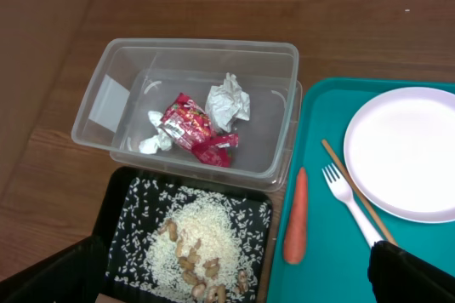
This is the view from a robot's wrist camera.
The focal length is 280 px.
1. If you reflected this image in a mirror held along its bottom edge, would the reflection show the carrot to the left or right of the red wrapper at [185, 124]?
right
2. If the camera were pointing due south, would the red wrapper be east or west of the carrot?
east
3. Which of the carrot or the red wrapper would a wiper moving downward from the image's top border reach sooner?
the red wrapper
